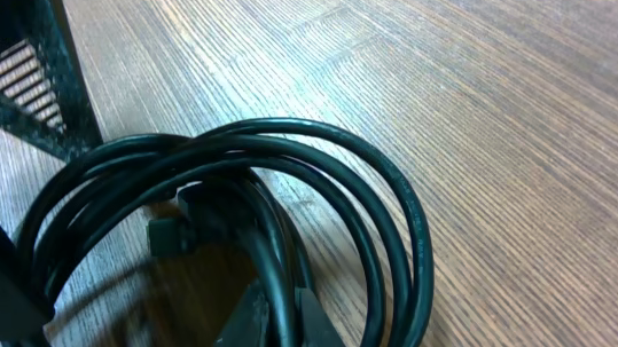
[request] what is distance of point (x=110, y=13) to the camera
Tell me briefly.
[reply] 24.9 cm, roughly.
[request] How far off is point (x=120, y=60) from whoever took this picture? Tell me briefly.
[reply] Roughly 22.0 cm.
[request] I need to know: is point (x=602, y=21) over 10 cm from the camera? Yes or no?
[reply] yes
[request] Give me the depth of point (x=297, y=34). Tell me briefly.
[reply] Point (x=297, y=34) sits about 21.7 cm away.
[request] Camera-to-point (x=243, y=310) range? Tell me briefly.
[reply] Point (x=243, y=310) sits about 7.7 cm away.
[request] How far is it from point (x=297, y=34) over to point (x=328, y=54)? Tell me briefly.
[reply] Somewhere around 2.6 cm.
